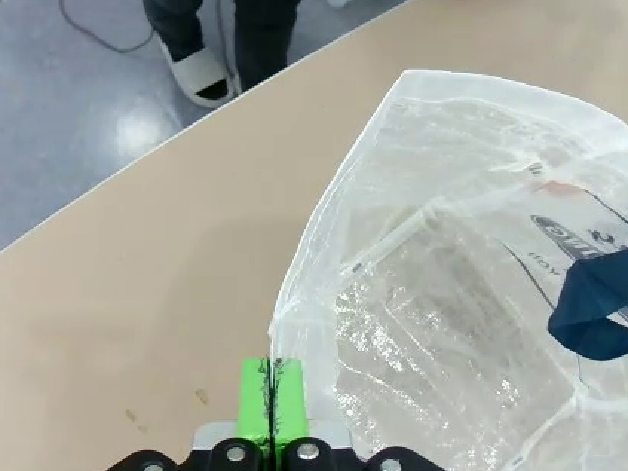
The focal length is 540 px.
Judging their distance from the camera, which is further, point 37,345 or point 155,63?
point 155,63

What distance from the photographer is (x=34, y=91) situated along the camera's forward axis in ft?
4.157

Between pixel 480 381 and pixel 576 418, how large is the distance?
9.5 cm

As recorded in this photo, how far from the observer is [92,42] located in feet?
4.330

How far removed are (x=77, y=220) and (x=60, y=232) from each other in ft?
0.059

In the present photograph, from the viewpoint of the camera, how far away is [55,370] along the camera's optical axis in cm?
38.2

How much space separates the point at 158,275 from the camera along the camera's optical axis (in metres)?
0.411

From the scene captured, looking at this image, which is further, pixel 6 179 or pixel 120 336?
pixel 6 179

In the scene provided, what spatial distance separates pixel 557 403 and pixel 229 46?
4.047 ft

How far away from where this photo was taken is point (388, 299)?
42.2cm

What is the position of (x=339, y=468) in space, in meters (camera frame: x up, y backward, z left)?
(-0.047, -0.102, -0.006)

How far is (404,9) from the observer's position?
0.499m

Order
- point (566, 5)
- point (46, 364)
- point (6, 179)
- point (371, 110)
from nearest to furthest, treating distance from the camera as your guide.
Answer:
point (46, 364) < point (371, 110) < point (566, 5) < point (6, 179)

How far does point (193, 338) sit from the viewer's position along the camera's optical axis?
405mm

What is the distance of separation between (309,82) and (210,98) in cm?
89.7

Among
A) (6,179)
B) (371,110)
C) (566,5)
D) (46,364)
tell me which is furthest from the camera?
(6,179)

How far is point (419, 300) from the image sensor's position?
0.425 metres

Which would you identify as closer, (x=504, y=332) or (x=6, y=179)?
(x=504, y=332)

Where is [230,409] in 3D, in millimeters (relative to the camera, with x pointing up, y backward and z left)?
(-135, -399, 63)

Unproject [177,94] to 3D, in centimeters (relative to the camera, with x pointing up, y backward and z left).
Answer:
(36.7, -133.1, 35.0)

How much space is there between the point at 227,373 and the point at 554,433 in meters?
0.278

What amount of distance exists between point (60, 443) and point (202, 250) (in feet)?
0.641

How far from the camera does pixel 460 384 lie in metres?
0.417
